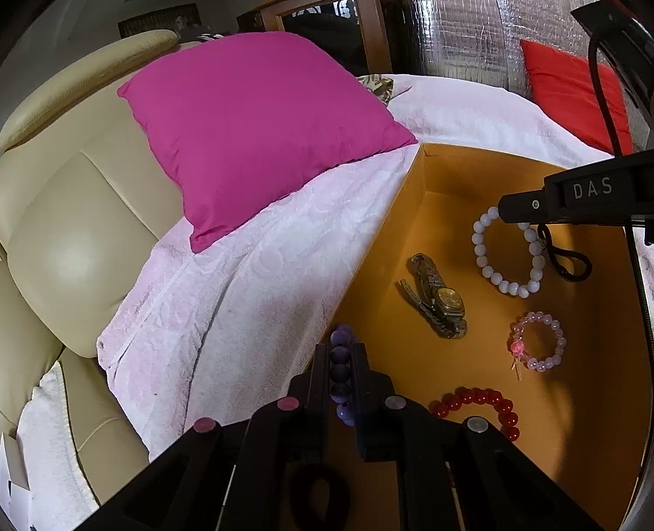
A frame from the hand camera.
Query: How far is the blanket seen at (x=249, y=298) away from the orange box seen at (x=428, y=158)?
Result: 0.223m.
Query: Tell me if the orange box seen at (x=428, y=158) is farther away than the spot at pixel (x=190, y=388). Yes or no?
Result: Yes.
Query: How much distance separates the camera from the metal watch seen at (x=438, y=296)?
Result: 0.172m.
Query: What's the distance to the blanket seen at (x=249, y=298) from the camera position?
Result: 0.240m.
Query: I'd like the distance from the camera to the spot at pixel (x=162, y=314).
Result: 0.264m.
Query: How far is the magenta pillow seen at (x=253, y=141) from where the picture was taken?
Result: 0.298m.
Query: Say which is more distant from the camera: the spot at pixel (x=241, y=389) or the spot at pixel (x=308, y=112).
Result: The spot at pixel (x=308, y=112).
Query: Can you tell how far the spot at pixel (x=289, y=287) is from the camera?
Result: 0.236m.
